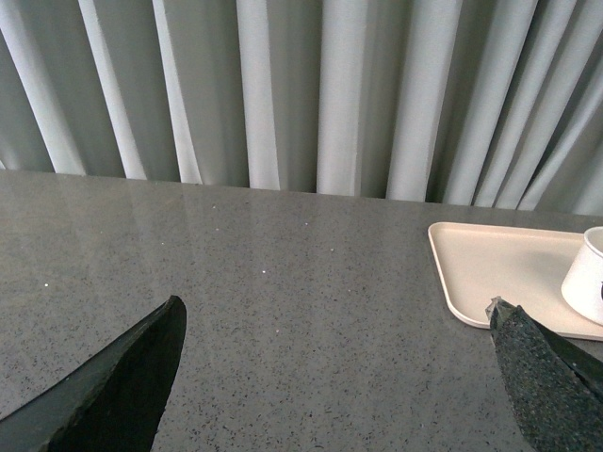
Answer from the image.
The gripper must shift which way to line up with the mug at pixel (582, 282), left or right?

right

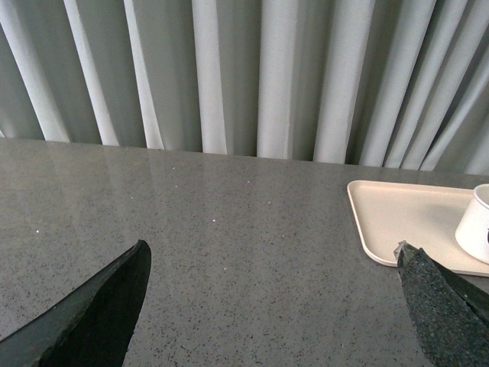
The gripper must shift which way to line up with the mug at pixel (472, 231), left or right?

right

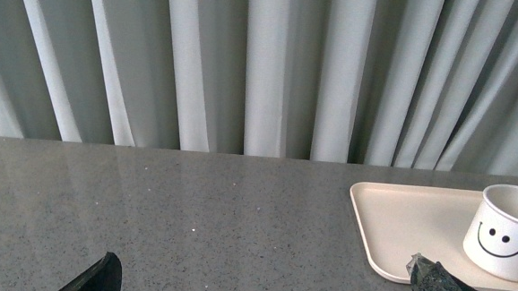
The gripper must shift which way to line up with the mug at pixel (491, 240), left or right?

right

